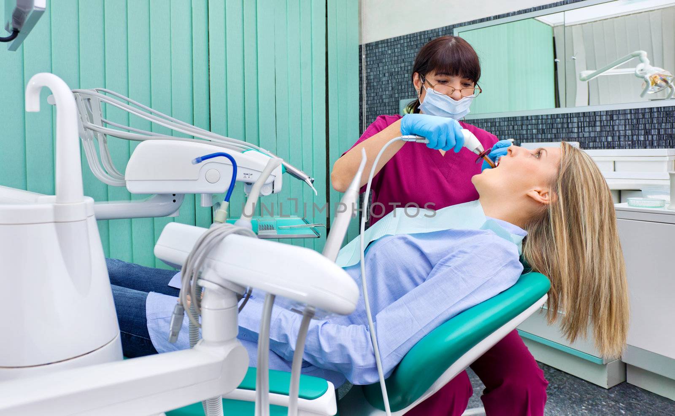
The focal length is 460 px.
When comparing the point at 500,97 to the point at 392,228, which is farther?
the point at 500,97

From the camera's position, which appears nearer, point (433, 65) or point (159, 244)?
point (159, 244)

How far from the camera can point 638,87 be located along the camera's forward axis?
2.16 m

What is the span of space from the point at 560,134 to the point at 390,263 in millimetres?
1680

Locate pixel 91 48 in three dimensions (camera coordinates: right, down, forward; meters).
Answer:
(-1.05, -0.68, 1.99)

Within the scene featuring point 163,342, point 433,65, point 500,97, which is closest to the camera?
point 163,342

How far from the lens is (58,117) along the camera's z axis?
1.92 feet

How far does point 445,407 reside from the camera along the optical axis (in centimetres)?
110

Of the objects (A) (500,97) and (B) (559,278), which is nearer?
(B) (559,278)

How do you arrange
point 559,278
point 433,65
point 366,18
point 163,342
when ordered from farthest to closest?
point 366,18, point 433,65, point 559,278, point 163,342

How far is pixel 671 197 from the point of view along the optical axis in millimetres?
1821

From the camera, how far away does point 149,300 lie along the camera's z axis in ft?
3.34

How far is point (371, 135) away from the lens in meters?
1.62

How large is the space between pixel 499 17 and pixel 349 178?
5.61 feet

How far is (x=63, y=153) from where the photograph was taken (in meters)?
0.58

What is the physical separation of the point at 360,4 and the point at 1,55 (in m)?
2.18

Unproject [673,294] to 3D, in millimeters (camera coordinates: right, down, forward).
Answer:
(1294, 333, 1793)

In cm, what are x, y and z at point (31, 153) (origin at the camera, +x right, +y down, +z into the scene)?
(-124, -22, 188)

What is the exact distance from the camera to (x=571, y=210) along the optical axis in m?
1.25

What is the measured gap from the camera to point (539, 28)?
7.95 ft

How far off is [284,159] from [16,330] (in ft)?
7.21

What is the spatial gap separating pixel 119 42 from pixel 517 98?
6.59 feet

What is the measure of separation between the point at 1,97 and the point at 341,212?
180 cm
